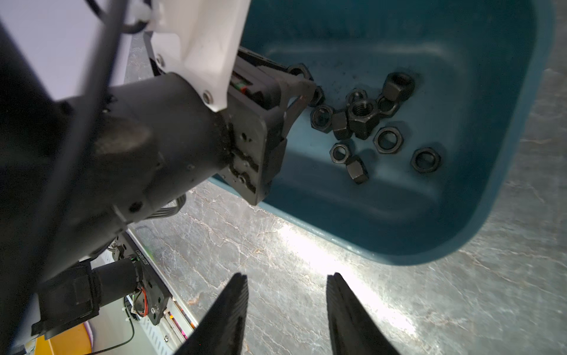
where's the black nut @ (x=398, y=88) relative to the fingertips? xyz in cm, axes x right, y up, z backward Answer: (8.7, 11.1, -5.7)
